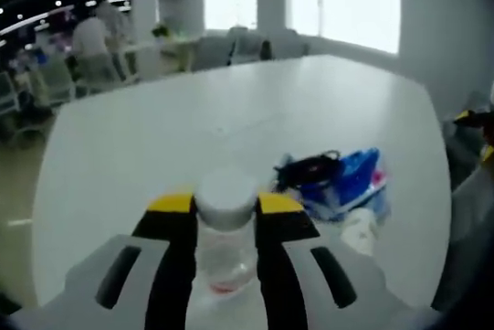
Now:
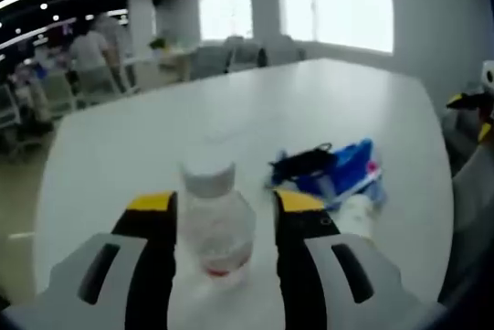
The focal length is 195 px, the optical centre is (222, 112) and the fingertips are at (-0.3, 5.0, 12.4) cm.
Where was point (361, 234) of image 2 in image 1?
[362, 251]
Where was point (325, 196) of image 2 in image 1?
[330, 206]
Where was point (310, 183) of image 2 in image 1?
[315, 192]
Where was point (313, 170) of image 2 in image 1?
[320, 179]
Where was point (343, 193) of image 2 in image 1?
[348, 204]
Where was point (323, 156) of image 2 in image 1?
[329, 164]
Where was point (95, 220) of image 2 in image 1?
[96, 213]
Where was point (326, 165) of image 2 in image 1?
[332, 175]
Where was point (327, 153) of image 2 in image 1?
[333, 160]
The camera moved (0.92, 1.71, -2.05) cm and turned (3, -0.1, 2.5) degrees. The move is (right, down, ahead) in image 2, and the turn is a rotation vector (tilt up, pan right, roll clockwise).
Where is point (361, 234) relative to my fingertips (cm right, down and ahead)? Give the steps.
Same point in image 1: (362, 251)
Lens distortion: too large to triangulate
Estimated depth ≈ 13.0 cm
Right of the camera ≈ 14.2 cm
Down from the camera ≈ 12.5 cm
From the fingertips = (right, down, depth) - fingertips = (14.2, 12.5, 13.0) - (-0.3, 5.0, 12.4) = (14.5, 7.5, 0.6) cm
If I closed now, would that point be between the fingertips? no
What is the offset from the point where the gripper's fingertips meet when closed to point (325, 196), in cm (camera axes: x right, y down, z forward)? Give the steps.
Same point in image 1: (330, 206)
Lens distortion: too large to triangulate
Estimated depth ≈ 25.1 cm
Right of the camera ≈ 15.9 cm
Down from the camera ≈ 13.0 cm
From the fingertips = (right, down, depth) - fingertips = (15.9, 13.0, 25.1) - (-0.3, 5.0, 12.4) = (16.2, 8.0, 12.7) cm
If I closed now, would that point be between the fingertips? no
